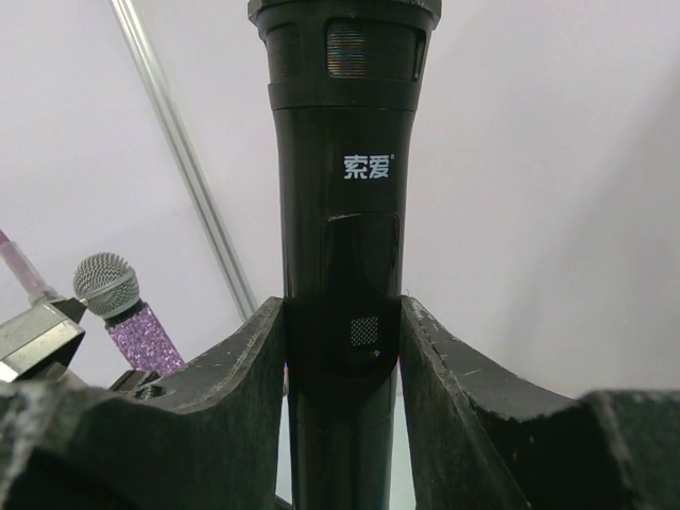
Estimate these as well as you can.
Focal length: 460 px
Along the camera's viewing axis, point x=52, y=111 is 0.725 meters out.
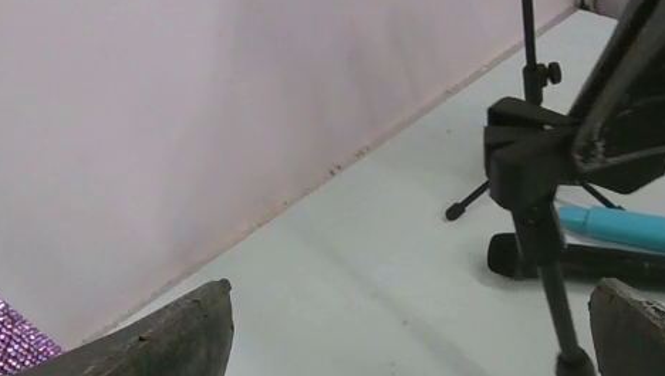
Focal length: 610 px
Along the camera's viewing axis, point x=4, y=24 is 0.565 meters out.
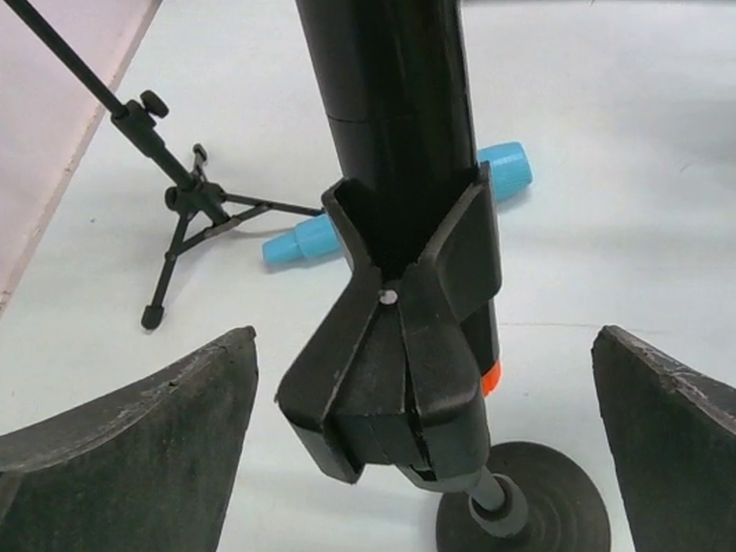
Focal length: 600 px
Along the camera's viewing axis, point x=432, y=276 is 0.139 meters out.
